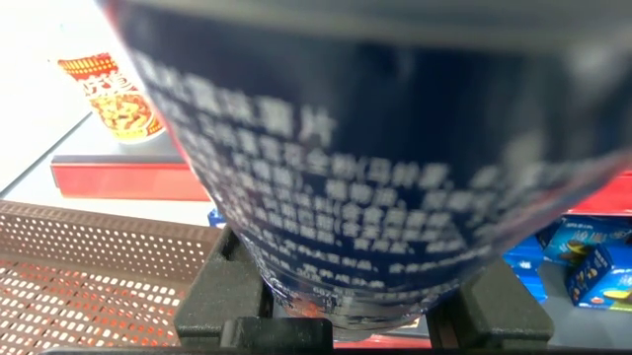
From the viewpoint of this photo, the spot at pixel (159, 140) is 372 millimeters away.
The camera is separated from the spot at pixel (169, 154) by 355 millimeters.
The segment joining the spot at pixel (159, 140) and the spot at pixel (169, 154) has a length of 32 millimeters.
